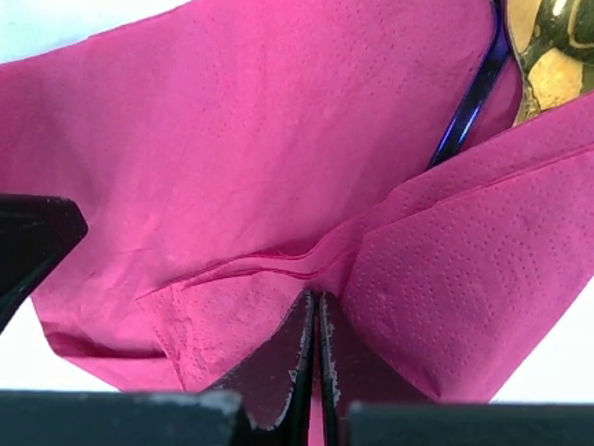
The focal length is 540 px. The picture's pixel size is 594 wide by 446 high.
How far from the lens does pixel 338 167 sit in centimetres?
13.7

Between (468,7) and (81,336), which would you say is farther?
(81,336)

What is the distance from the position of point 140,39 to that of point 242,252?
0.062m

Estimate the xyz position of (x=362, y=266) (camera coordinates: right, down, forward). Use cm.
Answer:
(1.6, 1.1, 13.3)

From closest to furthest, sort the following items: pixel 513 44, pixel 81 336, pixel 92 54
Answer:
1. pixel 513 44
2. pixel 92 54
3. pixel 81 336

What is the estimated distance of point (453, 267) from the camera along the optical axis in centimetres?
12.0

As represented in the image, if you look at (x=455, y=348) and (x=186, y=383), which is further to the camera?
(x=186, y=383)

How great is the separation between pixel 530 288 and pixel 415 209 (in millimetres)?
31

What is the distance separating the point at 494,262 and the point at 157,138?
0.094 meters

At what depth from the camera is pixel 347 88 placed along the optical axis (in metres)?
0.131

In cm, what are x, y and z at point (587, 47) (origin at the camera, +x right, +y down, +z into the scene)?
(5.8, -3.5, 10.6)

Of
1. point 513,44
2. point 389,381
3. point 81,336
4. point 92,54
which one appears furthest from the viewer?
point 81,336

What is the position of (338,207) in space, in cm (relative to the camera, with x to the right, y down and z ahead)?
(1.1, -0.4, 13.9)

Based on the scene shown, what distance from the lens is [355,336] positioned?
11.0cm

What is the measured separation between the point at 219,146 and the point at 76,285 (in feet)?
0.222

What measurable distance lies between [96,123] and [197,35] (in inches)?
1.57

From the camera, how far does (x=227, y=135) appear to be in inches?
5.66

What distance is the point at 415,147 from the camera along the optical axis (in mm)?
129

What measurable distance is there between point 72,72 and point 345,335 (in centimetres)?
10.6

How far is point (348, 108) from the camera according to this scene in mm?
132

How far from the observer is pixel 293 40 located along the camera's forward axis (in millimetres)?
132

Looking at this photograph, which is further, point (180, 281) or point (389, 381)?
point (180, 281)

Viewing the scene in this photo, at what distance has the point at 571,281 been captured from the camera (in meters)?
0.112
